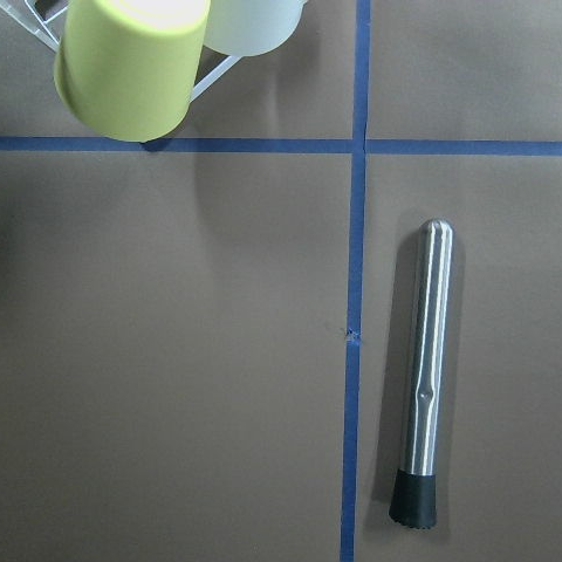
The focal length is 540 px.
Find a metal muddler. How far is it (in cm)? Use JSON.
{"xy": [413, 500], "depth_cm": 36.6}
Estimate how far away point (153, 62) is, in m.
0.25
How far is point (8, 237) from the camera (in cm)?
39.8
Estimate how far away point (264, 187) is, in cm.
38.6
